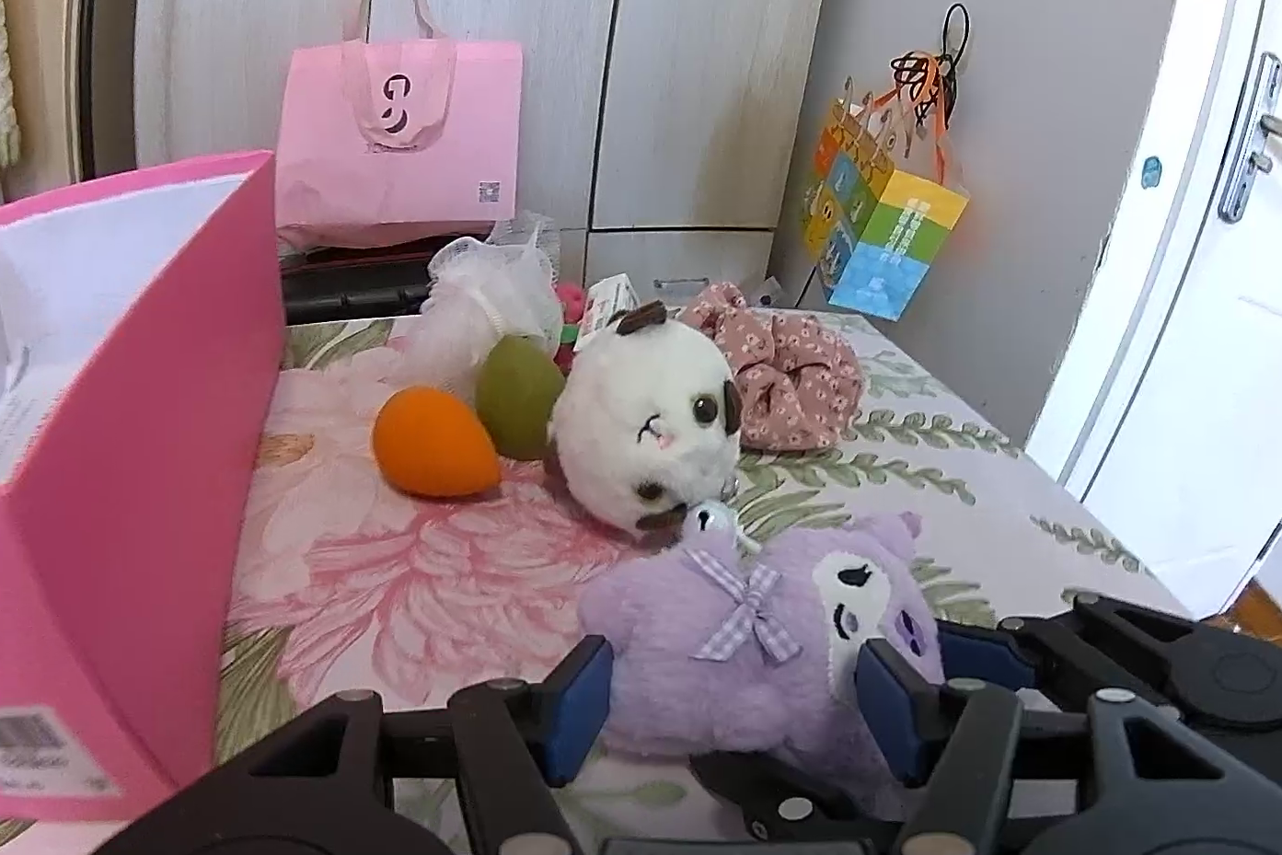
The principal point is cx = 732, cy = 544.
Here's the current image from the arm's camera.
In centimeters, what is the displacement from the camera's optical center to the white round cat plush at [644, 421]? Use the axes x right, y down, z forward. (-2.8, -2.3, 22.1)
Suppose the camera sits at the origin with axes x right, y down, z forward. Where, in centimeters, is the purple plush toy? (0.1, 3.7, 15.6)
